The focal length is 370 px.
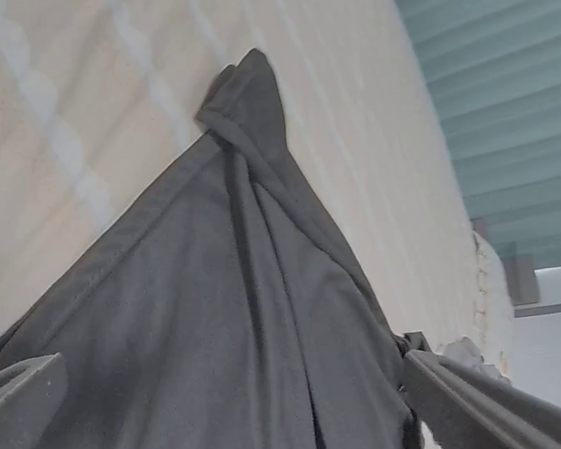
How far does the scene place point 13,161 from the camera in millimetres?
130

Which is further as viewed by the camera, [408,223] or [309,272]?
[408,223]

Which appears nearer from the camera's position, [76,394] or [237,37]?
[76,394]

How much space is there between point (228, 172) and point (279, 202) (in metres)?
0.054

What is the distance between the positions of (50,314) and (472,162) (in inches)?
72.36

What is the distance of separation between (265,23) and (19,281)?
1.013 feet

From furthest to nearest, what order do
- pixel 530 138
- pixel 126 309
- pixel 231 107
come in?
1. pixel 530 138
2. pixel 231 107
3. pixel 126 309

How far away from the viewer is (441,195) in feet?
3.141

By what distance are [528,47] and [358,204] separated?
142.4 cm

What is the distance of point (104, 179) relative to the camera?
0.554 feet

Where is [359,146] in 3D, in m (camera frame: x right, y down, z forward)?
(0.104, -0.100, 0.472)

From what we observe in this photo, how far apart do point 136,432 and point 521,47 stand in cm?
174.7

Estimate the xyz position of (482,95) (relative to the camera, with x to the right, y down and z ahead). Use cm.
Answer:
(89.8, -53.6, 145.6)

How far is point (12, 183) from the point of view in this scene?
0.130 m

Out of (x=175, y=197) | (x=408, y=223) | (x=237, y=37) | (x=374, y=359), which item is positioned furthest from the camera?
(x=408, y=223)

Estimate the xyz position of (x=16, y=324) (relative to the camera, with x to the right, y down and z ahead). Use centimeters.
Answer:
(-10.6, 4.4, 12.5)

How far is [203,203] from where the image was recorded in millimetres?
224

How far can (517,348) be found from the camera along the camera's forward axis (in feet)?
4.628

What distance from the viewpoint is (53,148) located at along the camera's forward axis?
0.482 ft

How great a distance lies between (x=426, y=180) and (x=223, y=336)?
721 mm

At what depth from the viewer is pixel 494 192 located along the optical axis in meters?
1.677

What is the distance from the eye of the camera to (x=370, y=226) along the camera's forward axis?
1.523 ft

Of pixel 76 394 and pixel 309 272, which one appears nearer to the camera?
pixel 76 394
